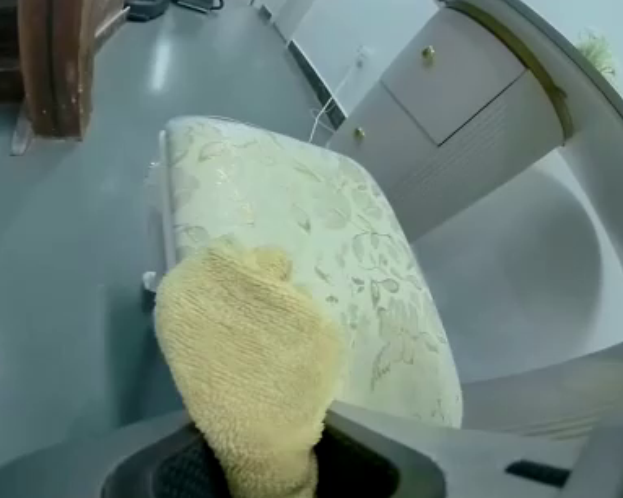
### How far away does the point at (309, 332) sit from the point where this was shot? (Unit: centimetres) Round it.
about 8 cm

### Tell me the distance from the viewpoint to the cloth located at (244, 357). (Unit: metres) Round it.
about 0.07 m

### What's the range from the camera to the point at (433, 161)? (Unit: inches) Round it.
about 19 in

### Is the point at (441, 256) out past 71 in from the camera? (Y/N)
N

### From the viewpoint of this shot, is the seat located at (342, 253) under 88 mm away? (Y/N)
N

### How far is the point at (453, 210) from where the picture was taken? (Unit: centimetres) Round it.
about 59 cm

